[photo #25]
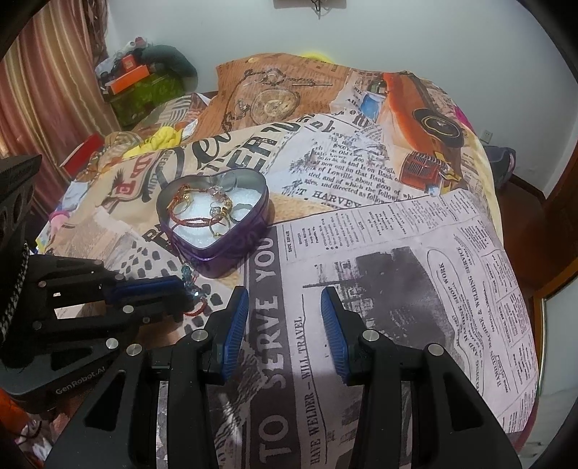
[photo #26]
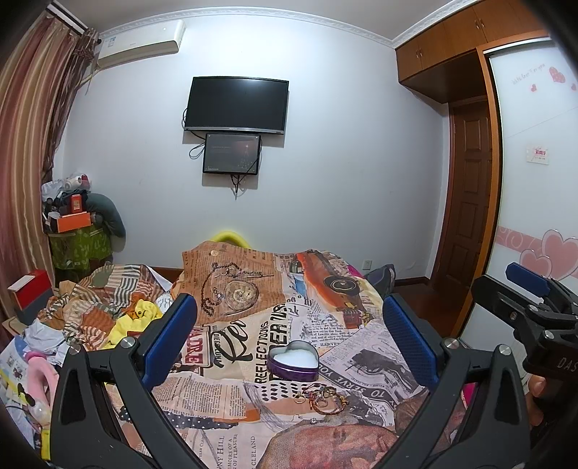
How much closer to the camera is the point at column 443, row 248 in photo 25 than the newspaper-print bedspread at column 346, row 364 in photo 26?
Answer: 9.0 inches
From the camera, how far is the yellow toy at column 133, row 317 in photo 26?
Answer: 21.1 inches
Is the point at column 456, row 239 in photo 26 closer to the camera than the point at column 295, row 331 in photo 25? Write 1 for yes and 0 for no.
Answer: 0
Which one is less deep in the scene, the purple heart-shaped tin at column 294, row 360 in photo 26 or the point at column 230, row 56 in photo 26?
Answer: the purple heart-shaped tin at column 294, row 360 in photo 26
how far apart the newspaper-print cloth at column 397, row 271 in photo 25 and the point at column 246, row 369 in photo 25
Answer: 5.0 inches
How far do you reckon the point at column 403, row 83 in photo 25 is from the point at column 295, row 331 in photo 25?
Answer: 28.5 inches
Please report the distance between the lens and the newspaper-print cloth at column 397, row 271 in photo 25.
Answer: 6.0 inches
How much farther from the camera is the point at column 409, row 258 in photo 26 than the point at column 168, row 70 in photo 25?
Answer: 36.8 inches
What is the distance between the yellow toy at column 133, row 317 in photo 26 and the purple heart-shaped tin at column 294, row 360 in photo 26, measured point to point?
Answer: 20.7 inches
